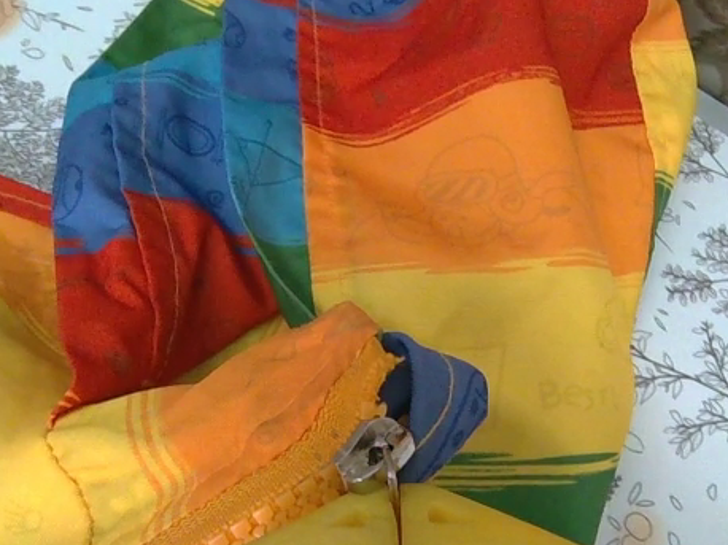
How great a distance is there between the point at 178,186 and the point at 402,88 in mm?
76

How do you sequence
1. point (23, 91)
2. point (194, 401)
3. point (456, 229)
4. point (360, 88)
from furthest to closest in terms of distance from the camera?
point (23, 91) → point (360, 88) → point (456, 229) → point (194, 401)

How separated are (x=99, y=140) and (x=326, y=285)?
0.253ft

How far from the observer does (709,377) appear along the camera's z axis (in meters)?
0.203

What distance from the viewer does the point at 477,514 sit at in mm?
78

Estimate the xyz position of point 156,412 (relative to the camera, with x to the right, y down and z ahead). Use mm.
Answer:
(-48, 32, 145)

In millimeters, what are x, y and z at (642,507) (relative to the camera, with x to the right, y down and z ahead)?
(89, 75, 192)

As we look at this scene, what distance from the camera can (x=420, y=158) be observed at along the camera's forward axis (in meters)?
0.190

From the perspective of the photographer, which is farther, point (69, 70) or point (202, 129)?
point (69, 70)

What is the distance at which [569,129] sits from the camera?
18.1 cm

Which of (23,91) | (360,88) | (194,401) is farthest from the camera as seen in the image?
(23,91)

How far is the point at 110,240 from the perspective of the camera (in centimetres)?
17.1

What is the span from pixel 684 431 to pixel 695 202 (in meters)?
0.084

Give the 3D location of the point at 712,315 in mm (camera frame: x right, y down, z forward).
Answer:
(122, 15, 210)

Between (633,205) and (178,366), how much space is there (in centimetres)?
14.8

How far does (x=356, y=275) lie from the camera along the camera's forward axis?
0.589ft

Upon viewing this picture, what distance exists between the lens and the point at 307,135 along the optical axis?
199mm

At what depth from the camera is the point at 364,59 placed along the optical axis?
0.685 feet

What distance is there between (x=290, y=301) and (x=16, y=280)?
91 mm

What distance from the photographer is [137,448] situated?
0.464ft

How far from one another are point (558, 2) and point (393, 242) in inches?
3.89

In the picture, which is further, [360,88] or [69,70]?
[69,70]
